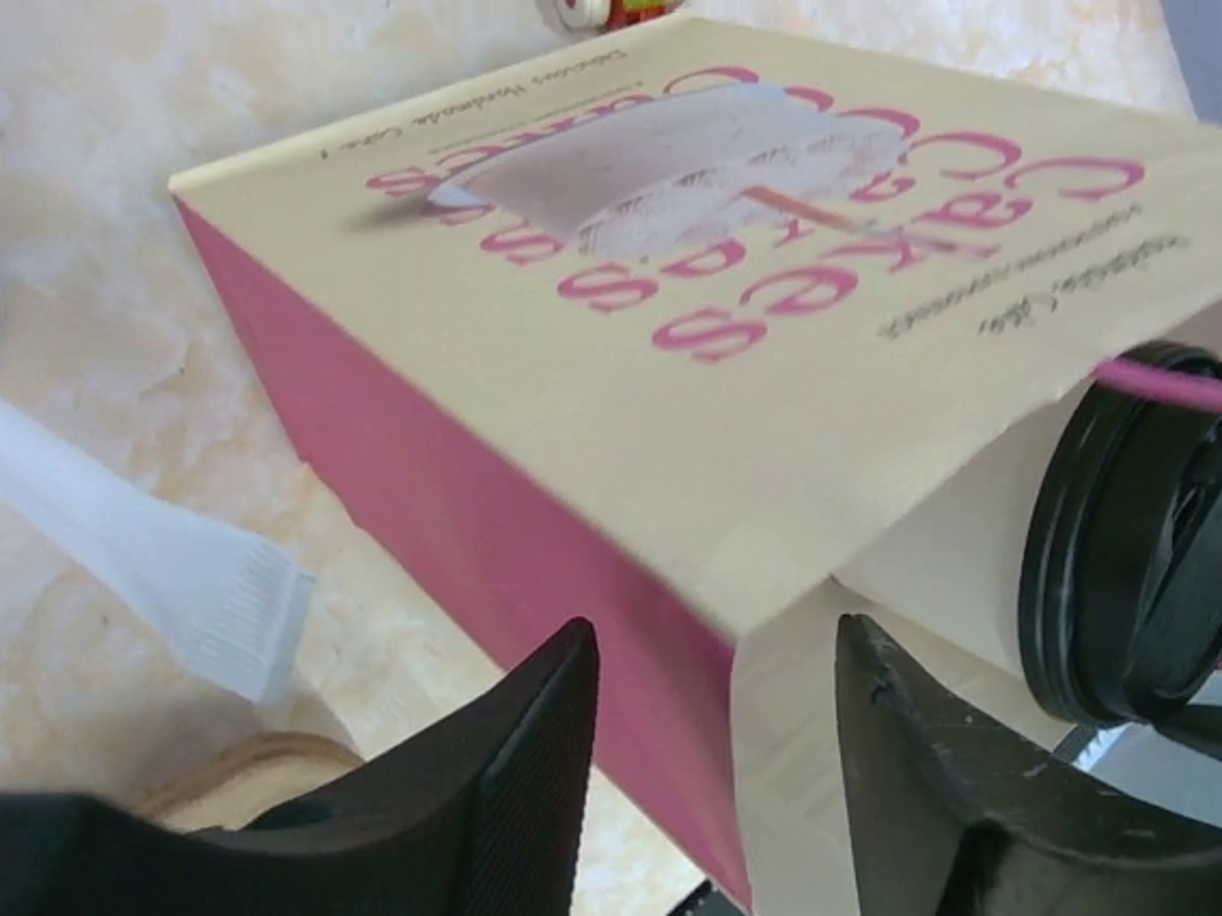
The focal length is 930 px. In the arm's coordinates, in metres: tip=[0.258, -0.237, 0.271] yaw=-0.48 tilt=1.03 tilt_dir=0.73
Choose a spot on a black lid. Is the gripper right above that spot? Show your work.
Black lid: pixel (1154, 496)
Where the gripper would land: (391, 598)
Error right in the picture ≈ 0.092 m
Error up in the picture ≈ 0.025 m
Picture right, in the arm's axes = (cos(yaw), sin(yaw)) = (cos(-0.48), sin(-0.48)) = (0.887, -0.462)
Picture up, in the arm's axes = (-sin(yaw), cos(yaw)) = (0.462, 0.887)
Move = error right × picture right + error up × picture up = 0.092 × (0.887, -0.462) + 0.025 × (0.462, 0.887) = (0.093, -0.020) m
New position = tip + move = (0.258, -0.237) + (0.093, -0.020) = (0.351, -0.257) m
Distance to move = √(0.093² + (-0.020)²) = 0.095 m
Lined up (within 0.02 m)? 0.095 ≥ 0.02, so no
